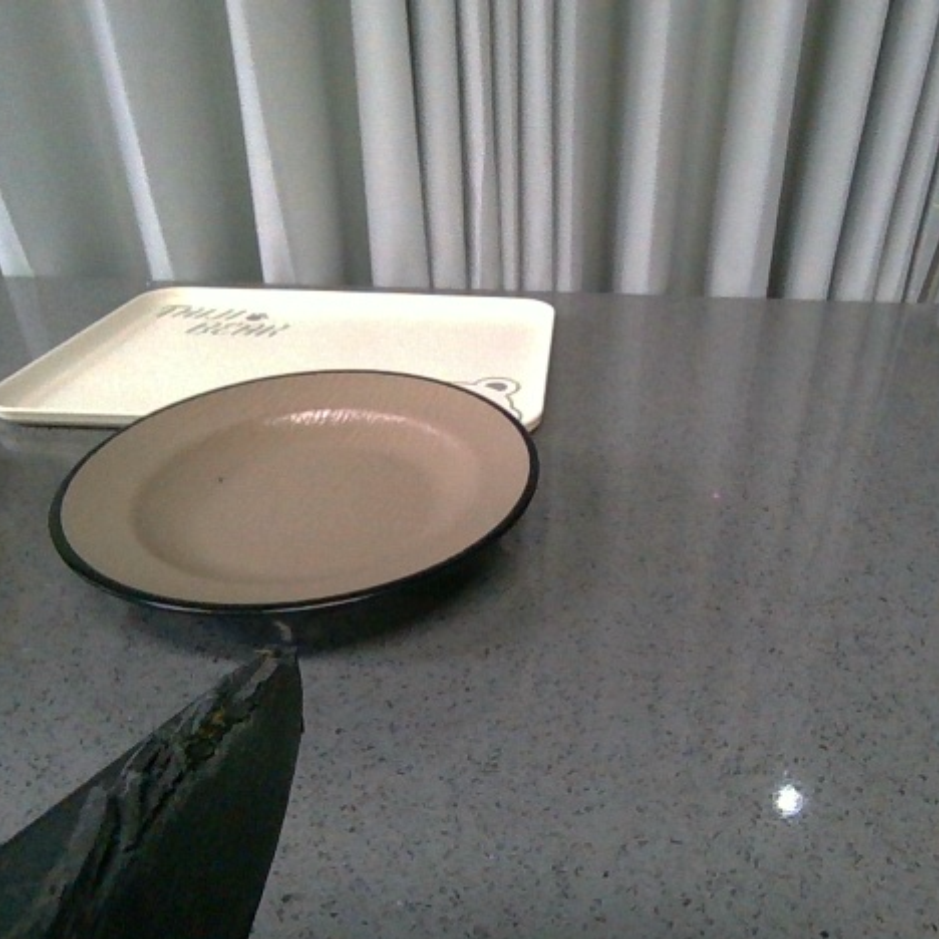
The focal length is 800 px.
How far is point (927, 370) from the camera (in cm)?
64.4
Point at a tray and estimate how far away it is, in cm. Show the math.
Position in the image: (171, 346)
Edges: (43, 356), (548, 358)
Apparent size = √((548 − 43)² + (358 − 356)²) = 505 px
Real size ≈ 38.6 cm
Distance from the camera = focal length × real size ÷ apparent size = 800 × 38.6 ÷ 505 = 61.1 cm
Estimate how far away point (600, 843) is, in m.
0.268
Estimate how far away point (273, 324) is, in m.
0.703
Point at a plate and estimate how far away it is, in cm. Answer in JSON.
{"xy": [314, 490], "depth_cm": 42.2}
